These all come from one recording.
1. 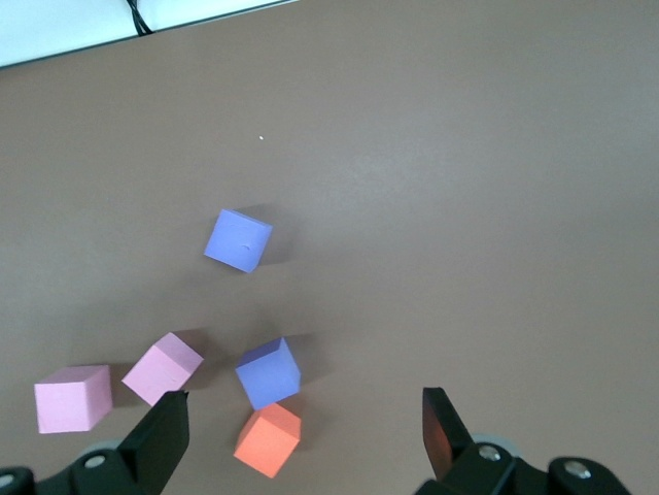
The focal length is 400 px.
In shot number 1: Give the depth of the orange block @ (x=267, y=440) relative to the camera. 49.8 cm.
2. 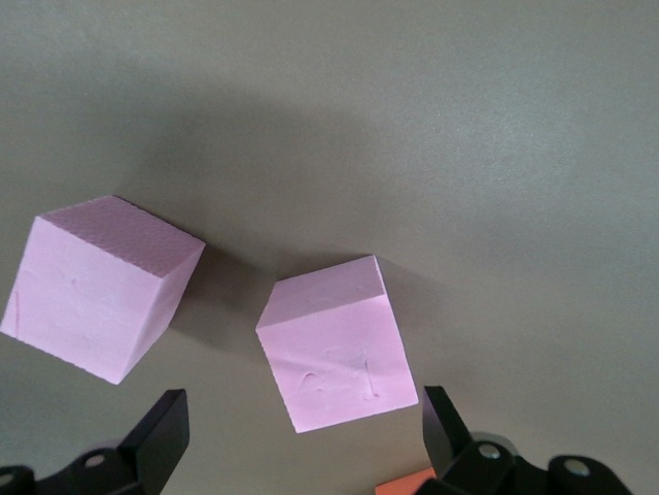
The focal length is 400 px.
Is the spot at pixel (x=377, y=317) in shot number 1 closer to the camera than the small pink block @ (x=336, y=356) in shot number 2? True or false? False.
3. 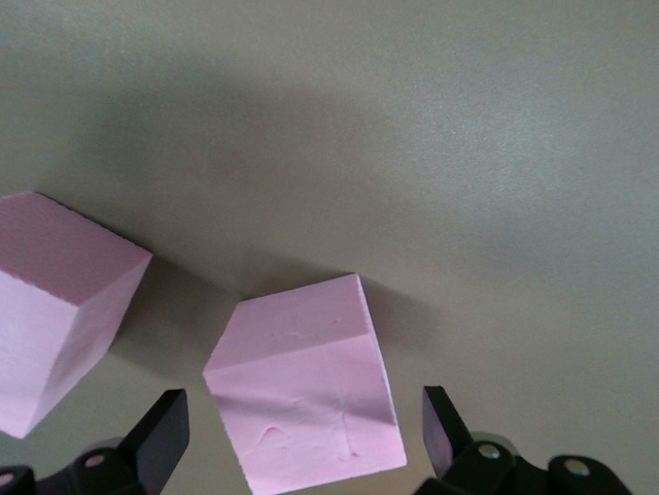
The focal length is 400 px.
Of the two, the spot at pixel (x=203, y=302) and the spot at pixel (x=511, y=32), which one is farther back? The spot at pixel (x=203, y=302).
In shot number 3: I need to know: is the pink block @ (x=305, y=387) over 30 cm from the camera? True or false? False.
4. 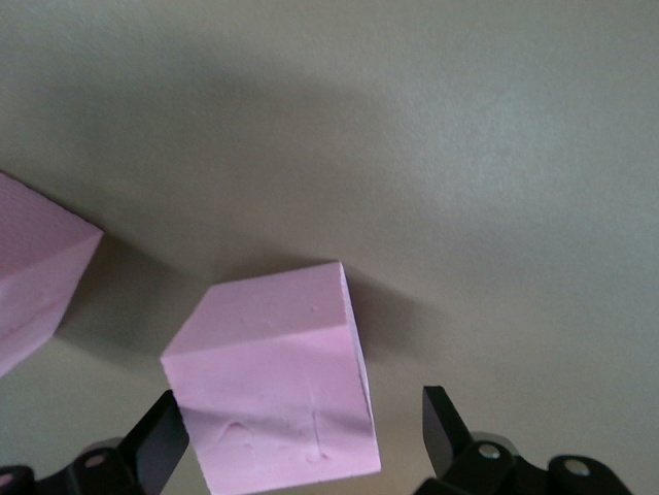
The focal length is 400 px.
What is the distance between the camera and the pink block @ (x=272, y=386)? 12.8 cm.
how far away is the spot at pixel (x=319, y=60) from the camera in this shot 15.3 cm.
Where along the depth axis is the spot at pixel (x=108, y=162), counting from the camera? 16.5 cm.
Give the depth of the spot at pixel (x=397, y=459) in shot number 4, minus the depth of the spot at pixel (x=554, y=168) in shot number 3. 3.5 cm.
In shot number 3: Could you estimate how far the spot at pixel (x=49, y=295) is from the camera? 13.2 cm.
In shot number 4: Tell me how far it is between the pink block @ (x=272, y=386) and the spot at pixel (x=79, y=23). 15.2 cm.
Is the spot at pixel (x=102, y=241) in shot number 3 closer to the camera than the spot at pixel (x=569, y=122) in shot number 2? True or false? True.
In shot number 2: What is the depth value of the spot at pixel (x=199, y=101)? 21.0 cm.
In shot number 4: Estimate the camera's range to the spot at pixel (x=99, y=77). 15.5 cm.
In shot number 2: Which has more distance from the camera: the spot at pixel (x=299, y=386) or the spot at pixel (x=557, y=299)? The spot at pixel (x=557, y=299).
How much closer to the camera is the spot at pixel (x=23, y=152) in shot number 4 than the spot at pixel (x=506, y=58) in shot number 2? 3.6 cm.
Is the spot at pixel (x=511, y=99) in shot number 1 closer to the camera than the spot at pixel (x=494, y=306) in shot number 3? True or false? False.
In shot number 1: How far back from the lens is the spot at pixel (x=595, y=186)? 54.7 cm.
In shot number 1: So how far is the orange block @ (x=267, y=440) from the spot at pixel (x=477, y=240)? 38.1 cm.
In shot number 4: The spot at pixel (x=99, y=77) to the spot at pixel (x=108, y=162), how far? 3.3 cm.
